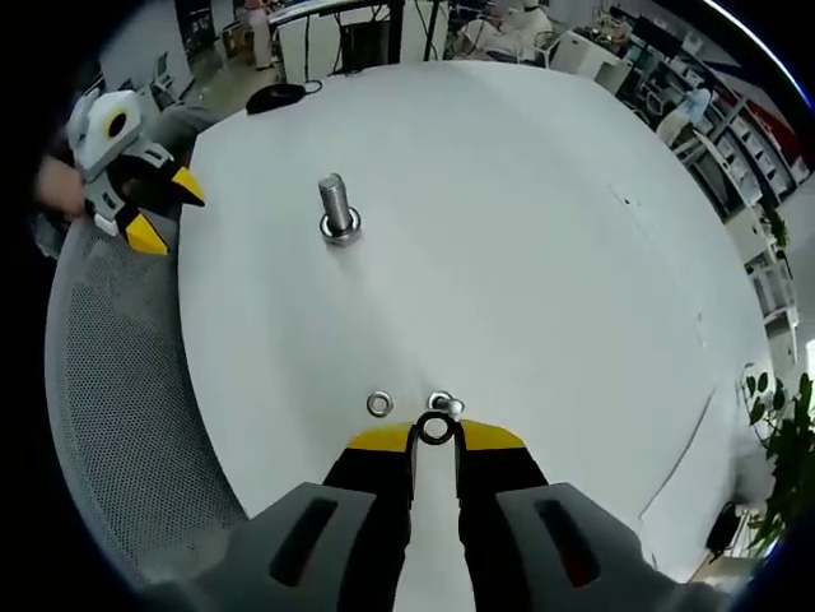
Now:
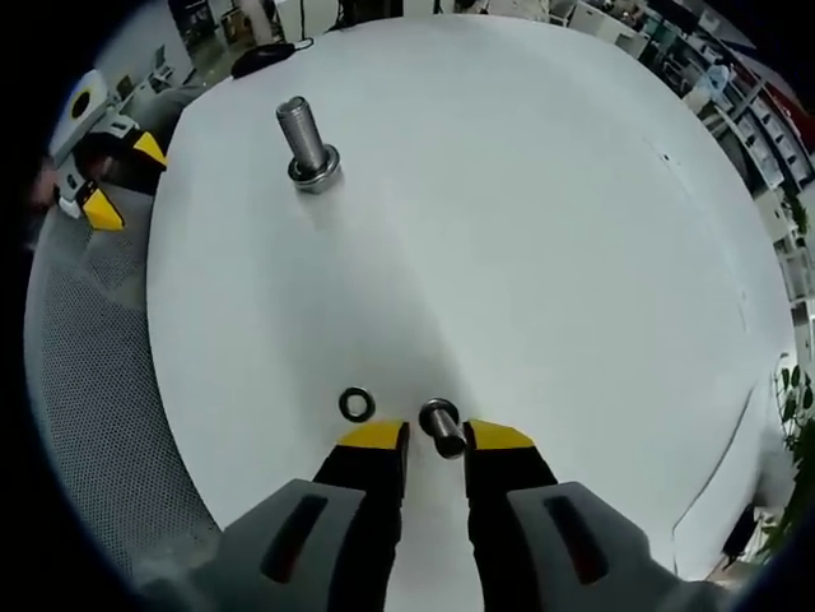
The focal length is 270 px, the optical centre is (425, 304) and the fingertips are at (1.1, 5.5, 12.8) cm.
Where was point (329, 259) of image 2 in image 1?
[355, 300]
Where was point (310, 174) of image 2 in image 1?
[337, 232]
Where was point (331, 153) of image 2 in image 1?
[354, 216]
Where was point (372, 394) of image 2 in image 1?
[391, 397]
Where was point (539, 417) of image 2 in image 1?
[529, 417]
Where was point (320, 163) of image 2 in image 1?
[346, 225]
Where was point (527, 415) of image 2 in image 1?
[518, 414]
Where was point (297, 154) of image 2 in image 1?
[329, 216]
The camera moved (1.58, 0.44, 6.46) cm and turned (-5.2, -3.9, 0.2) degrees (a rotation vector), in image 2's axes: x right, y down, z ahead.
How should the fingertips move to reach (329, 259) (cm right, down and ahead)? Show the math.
In image 1: (355, 300)
Lens distortion: too large to triangulate
Depth by eye ≈ 15.3 cm
Right of the camera ≈ -5.8 cm
Down from the camera ≈ -2.7 cm
From the fingertips = (right, down, depth) - fingertips = (-5.8, -2.7, 15.3) - (1.1, 5.5, 12.8) = (-6.9, -8.2, 2.5) cm
Between the fingers? no
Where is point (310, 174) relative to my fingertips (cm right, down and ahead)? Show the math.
In image 1: (337, 232)
Lens distortion: too large to triangulate
Depth by eye ≈ 15.1 cm
Right of the camera ≈ -7.6 cm
Down from the camera ≈ -8.6 cm
From the fingertips = (right, down, depth) - fingertips = (-7.6, -8.6, 15.1) - (1.1, 5.5, 12.8) = (-8.7, -14.1, 2.3) cm
Between the fingers? no
